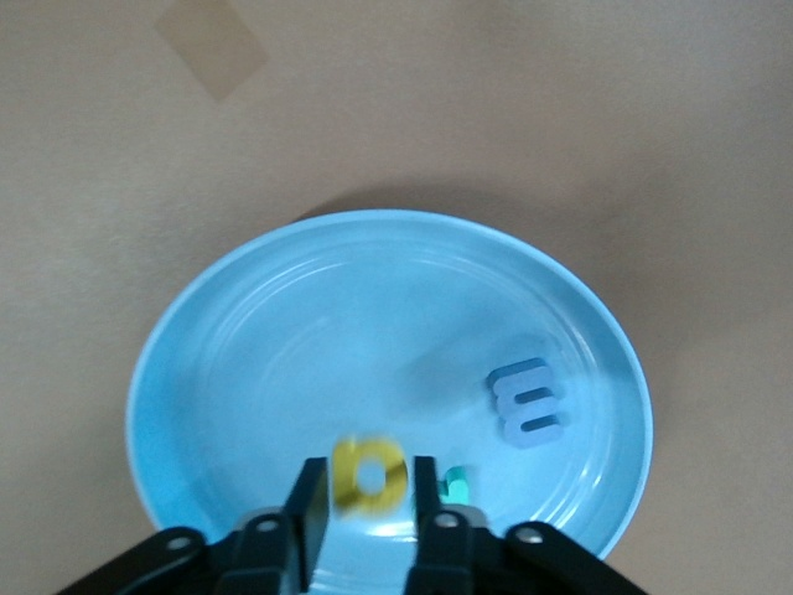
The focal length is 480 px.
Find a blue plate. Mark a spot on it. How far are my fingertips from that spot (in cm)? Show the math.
Where the fingertips would meet: pixel (370, 484), depth ≈ 16.4 cm
Blue plate: pixel (362, 325), depth ≈ 18.2 cm
Ahead = object depth − fingertip depth = 18.2 − 16.4 = 1.8 cm
Right of the fingertips ≈ -0.4 cm
Down from the fingertips ≈ -5.4 cm
Total distance = √(ahead² + right² + down²) = √(1.8² + (-0.4)² + (-5.4)²) = 5.7 cm
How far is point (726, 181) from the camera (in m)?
0.167
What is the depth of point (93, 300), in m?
0.183
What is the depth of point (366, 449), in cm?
14.7
